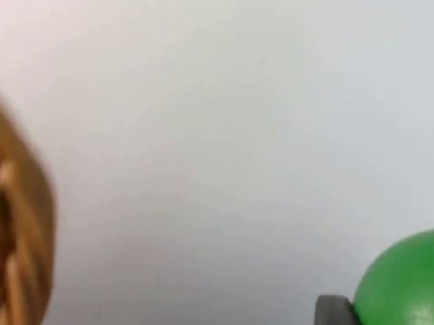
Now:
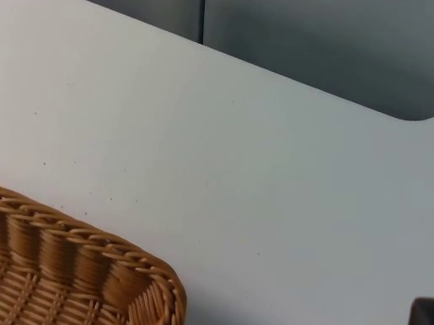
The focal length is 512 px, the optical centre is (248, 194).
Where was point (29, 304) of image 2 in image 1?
out of view
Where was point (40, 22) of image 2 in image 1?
out of view
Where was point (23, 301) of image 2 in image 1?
out of view
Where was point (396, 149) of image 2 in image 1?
out of view
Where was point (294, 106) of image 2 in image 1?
out of view
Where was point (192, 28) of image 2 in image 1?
out of view
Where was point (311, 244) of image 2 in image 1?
[360, 44]
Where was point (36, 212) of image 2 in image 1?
out of view
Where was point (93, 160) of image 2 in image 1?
out of view
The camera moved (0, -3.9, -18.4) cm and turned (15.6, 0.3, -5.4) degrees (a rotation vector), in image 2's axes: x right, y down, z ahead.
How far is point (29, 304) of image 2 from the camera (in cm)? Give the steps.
In image 1: out of view, so can't triangulate
Depth by eye ≈ 36.9 cm
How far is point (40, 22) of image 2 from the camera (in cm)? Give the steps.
In image 1: out of view, so can't triangulate
Depth by eye ≈ 47.6 cm
